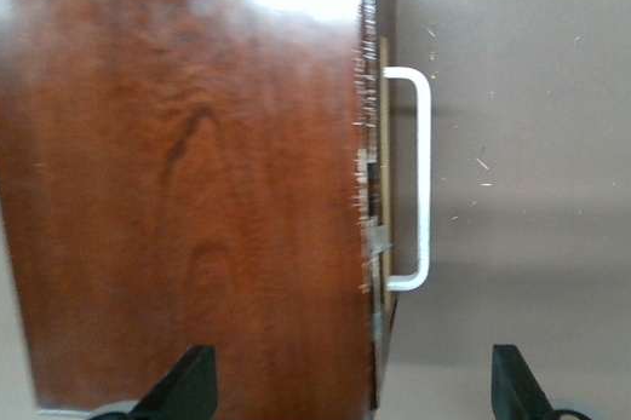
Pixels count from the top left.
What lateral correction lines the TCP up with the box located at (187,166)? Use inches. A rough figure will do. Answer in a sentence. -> The left-right offset of the box located at (187,166) with respect to the end effector is 5 in to the left.
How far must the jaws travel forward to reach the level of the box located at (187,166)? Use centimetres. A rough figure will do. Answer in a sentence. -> Depth-wise, along the approach, the box located at (187,166) lies in front of the fingers by 14 cm.
